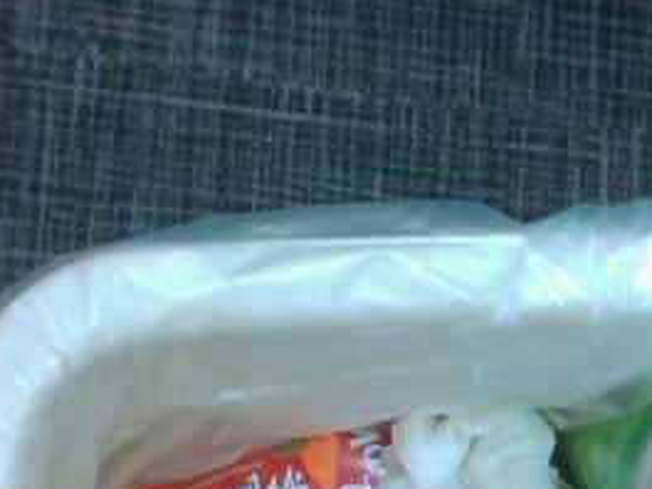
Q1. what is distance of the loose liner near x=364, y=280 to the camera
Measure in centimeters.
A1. roughly 30.7 cm

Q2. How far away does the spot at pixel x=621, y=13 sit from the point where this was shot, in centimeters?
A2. roughly 76.9 cm

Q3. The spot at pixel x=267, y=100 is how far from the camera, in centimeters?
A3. roughly 72.4 cm

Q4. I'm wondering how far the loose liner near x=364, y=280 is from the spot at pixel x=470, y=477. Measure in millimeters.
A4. roughly 115 mm

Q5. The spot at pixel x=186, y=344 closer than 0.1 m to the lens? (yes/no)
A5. no

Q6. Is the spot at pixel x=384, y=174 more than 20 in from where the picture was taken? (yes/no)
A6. yes

